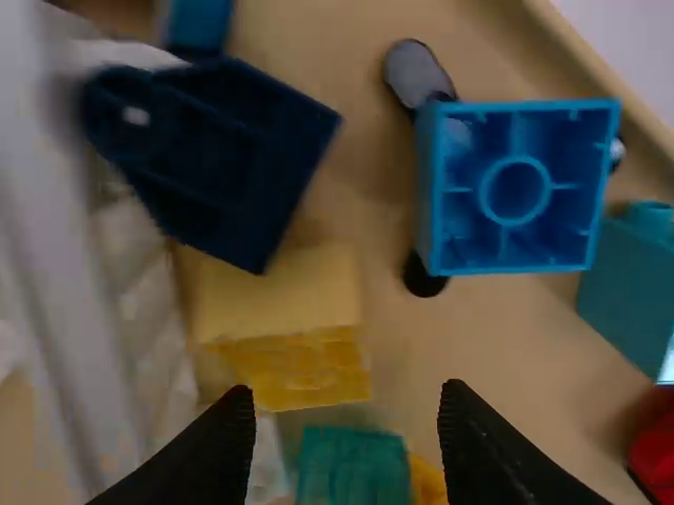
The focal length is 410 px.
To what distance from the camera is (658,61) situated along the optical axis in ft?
0.309

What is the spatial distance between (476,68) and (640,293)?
0.208 ft

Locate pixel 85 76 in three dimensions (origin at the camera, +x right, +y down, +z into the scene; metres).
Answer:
(-0.040, -0.028, 0.063)

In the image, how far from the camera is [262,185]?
0.232 ft

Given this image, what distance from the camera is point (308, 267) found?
98 mm

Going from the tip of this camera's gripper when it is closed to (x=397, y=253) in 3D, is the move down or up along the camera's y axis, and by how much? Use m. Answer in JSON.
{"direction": "up", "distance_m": 0.035}

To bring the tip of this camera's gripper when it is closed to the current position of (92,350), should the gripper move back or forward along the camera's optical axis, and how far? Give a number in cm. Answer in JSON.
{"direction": "back", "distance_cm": 2.2}

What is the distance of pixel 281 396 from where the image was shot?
10.6 centimetres

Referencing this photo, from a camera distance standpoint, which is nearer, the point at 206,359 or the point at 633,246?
the point at 633,246

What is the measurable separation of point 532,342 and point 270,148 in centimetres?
9.7

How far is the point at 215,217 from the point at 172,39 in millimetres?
36

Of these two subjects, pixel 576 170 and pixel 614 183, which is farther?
pixel 614 183

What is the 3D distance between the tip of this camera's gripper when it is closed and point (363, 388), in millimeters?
12

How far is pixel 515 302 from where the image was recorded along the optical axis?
0.383 ft

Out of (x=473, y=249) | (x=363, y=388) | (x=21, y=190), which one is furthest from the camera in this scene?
(x=363, y=388)

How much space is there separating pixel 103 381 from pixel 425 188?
0.073 metres

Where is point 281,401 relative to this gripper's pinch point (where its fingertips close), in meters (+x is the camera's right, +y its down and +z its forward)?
(-0.017, 0.003, 0.012)

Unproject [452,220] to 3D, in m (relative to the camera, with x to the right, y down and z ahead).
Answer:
(0.022, -0.008, 0.086)

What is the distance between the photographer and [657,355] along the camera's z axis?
88 millimetres

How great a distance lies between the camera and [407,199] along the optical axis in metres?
0.105

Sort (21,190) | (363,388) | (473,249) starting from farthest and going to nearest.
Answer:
(363,388) → (473,249) → (21,190)

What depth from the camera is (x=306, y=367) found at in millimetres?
100

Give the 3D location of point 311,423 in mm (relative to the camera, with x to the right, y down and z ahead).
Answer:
(-11, 54, 132)

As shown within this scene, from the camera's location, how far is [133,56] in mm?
66

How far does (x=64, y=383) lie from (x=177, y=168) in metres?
0.046

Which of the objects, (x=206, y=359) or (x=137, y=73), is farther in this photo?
(x=206, y=359)

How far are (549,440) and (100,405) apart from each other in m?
0.133
